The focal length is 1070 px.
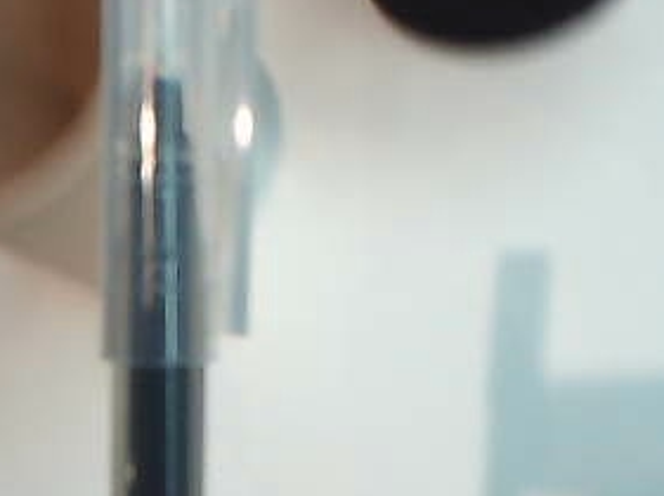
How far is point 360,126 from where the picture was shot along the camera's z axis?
306 millimetres

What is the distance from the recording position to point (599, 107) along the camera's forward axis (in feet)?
0.949

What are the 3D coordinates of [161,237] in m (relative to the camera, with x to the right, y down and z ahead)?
(-0.013, -0.001, 0.084)

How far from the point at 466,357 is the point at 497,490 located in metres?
0.034

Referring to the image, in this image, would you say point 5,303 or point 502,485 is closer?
point 502,485

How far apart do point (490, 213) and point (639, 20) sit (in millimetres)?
64

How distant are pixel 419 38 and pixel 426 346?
0.293 feet

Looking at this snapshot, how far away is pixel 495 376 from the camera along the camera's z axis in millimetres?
272

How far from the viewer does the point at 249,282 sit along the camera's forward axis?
299mm

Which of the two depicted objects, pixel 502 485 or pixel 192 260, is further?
pixel 502 485

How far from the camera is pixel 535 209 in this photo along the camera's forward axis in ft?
0.933

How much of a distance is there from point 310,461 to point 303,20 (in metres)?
0.131

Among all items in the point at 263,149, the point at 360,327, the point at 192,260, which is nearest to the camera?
the point at 192,260

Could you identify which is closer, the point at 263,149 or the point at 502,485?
the point at 502,485

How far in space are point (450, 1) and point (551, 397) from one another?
10.5cm

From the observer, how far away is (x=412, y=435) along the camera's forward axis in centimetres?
27.2

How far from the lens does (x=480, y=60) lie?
11.92 inches

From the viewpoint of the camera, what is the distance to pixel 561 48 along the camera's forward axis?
0.298 meters

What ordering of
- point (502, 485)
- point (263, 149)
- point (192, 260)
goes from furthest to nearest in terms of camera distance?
point (263, 149) → point (502, 485) → point (192, 260)

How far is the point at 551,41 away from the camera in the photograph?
29.9 cm

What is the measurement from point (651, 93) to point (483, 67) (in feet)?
0.146

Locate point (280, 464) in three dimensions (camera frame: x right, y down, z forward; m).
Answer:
(-0.014, 0.057, 0.279)

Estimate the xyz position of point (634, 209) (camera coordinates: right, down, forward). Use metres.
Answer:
(0.076, -0.010, 0.278)
